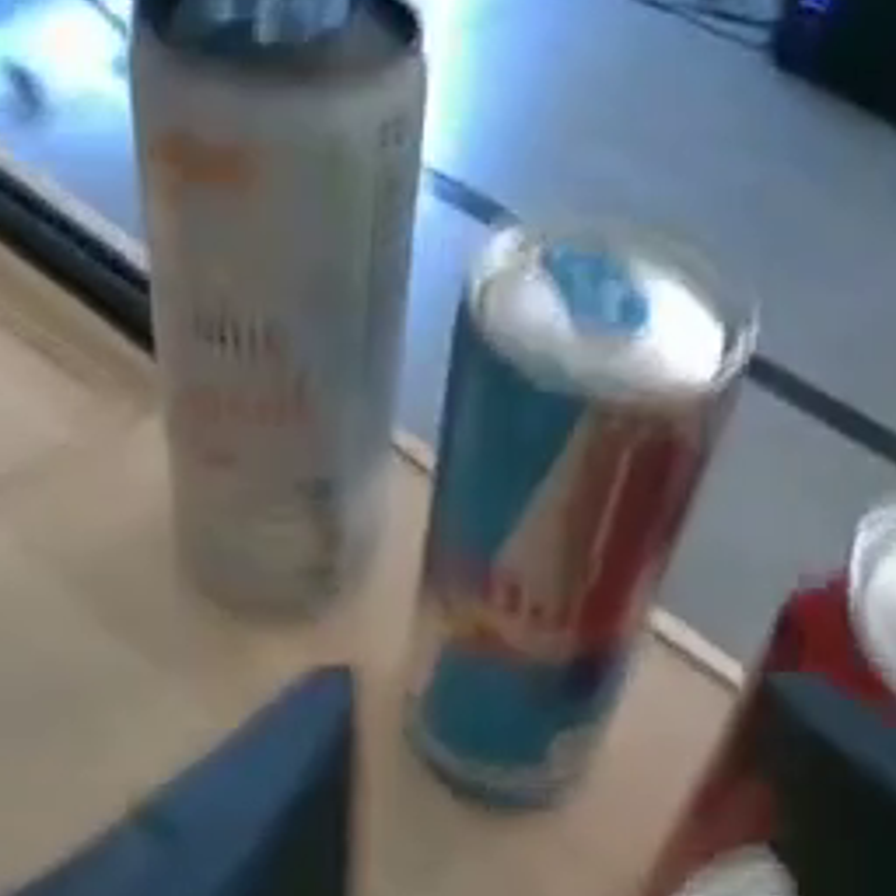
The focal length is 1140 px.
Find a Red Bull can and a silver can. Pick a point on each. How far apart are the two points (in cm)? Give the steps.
Red Bull can: pixel (607, 337), depth ≈ 19.4 cm
Silver can: pixel (278, 47), depth ≈ 20.3 cm
Difference in the image plane ≈ 7.9 cm
Depth difference = 20.3 - 19.4 = 0.9 cm
Distance = √(difference in the image plane² + depth difference²) = √(7.9² + 0.9²) = 8.0 cm
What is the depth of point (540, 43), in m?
2.70
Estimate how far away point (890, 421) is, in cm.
185.9
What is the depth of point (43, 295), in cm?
46.7
